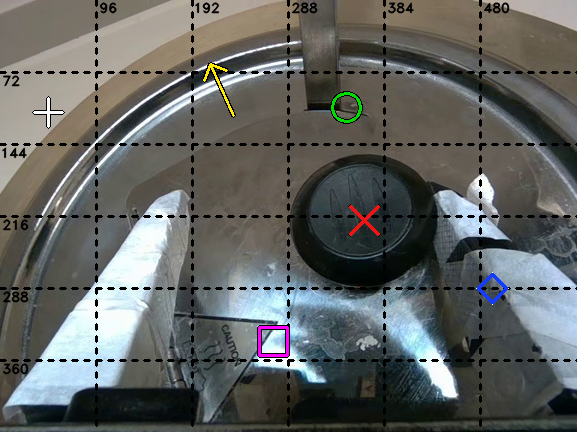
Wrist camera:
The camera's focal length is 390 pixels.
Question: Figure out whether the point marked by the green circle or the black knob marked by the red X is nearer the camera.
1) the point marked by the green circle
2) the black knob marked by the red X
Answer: 2

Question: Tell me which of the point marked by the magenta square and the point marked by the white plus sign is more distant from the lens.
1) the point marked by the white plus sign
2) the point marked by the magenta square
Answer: 1

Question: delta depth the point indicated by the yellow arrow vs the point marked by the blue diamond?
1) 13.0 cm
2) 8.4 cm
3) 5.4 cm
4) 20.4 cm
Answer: 1

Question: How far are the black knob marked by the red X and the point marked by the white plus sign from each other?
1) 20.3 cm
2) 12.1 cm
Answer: 1

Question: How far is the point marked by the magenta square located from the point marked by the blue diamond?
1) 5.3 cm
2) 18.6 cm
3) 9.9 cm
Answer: 1

